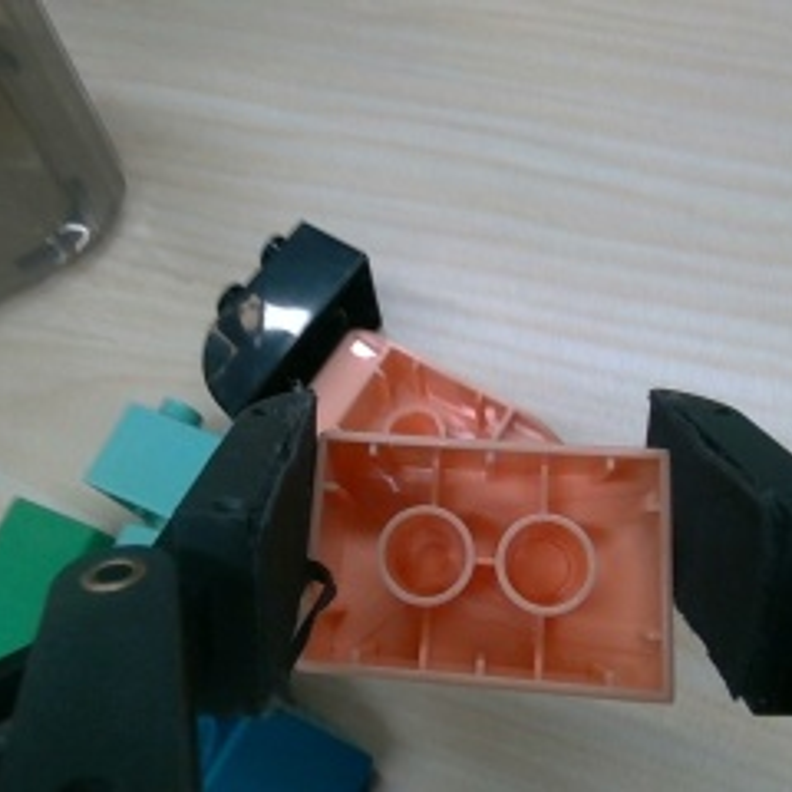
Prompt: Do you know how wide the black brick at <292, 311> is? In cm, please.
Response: Approx. 2.5 cm

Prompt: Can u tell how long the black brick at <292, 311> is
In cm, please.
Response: Approx. 4.5 cm

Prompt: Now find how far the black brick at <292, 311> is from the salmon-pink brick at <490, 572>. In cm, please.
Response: Approx. 8.8 cm

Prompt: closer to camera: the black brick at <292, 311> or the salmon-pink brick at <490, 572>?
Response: The salmon-pink brick

